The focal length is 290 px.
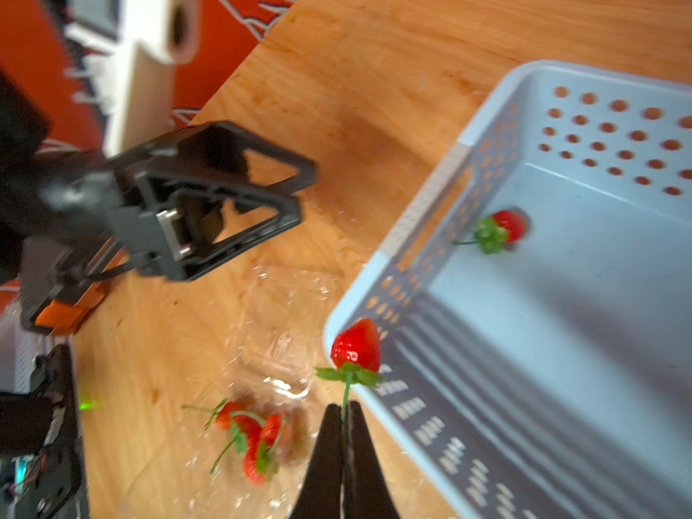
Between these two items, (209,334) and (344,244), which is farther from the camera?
(209,334)

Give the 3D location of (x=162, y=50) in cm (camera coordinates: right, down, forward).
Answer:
(-9.6, -10.1, 14.9)

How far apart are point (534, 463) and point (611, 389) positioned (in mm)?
63

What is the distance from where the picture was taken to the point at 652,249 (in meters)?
0.191

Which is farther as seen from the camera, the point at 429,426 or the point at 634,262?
the point at 634,262

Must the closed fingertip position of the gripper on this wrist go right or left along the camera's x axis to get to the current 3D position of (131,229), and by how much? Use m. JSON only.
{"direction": "left", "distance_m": 0.116}

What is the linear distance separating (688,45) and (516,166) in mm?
152

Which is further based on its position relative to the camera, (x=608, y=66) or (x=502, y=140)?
(x=608, y=66)

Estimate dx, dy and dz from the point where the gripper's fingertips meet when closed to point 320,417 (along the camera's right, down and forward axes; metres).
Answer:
(-0.022, 0.075, 0.152)

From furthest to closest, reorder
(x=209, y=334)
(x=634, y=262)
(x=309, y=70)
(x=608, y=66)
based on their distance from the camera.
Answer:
1. (x=309, y=70)
2. (x=209, y=334)
3. (x=608, y=66)
4. (x=634, y=262)

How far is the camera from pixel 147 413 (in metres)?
0.326

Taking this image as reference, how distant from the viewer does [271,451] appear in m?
0.240

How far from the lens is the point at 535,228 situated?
223 millimetres

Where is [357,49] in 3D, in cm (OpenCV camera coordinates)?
(1.6, -26.3, 38.6)

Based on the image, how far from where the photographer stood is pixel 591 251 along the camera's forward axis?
204 millimetres

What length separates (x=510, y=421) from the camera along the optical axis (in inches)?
7.65

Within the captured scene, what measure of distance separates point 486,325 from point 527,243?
0.067 meters

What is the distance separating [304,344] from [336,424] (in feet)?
0.651

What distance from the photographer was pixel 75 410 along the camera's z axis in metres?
0.379

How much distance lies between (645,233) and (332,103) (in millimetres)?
328

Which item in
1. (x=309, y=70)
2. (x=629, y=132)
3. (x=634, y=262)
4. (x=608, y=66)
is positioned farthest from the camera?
(x=309, y=70)

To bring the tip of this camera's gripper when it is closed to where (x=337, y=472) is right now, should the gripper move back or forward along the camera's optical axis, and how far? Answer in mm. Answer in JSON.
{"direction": "back", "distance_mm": 28}

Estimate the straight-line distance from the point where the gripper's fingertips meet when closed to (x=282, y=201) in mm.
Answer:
108

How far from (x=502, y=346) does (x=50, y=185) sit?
1.034 ft

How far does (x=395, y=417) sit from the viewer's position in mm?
150

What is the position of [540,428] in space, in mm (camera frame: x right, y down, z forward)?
(123, 100, 187)

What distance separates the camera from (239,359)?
30.0 cm
